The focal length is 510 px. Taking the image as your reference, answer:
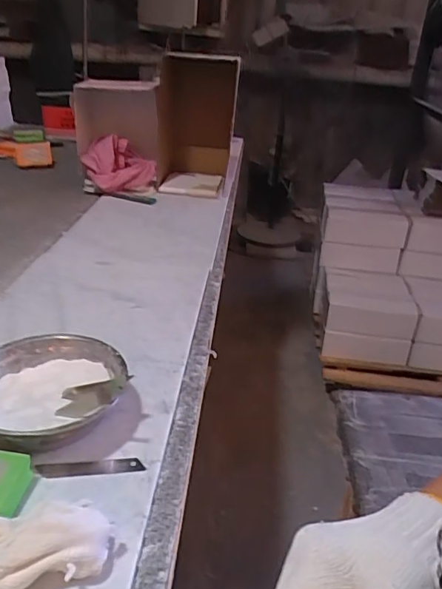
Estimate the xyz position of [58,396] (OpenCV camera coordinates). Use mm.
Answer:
(-173, 108, 537)

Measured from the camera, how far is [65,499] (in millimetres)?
450

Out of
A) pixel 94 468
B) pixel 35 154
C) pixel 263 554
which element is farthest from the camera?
pixel 35 154

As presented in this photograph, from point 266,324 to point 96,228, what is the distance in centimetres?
129.4

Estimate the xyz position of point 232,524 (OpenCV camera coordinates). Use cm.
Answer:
(3.0, 57.8, 126.8)

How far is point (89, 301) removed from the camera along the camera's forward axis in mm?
762

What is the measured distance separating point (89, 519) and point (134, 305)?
1.316 ft

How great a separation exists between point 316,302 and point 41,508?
69.77 inches

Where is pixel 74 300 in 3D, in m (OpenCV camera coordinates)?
(-0.222, 0.010, 0.765)

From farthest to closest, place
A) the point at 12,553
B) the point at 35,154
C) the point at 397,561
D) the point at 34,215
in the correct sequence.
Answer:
the point at 35,154 → the point at 34,215 → the point at 12,553 → the point at 397,561

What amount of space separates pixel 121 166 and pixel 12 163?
38.6 centimetres

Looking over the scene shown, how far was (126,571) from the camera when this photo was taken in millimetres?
395

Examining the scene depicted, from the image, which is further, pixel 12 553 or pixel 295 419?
pixel 295 419

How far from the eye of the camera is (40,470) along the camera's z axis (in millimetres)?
471

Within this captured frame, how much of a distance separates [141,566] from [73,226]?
77.2cm

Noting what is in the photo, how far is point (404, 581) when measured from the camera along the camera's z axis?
0.279 metres

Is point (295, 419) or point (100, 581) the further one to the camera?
point (295, 419)

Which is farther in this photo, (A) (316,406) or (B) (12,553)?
(A) (316,406)

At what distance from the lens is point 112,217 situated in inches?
43.08

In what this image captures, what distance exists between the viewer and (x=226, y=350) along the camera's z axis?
2.032 meters

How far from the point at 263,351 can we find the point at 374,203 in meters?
0.763

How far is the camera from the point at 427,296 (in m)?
1.892

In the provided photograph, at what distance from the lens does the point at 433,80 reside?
2.520m
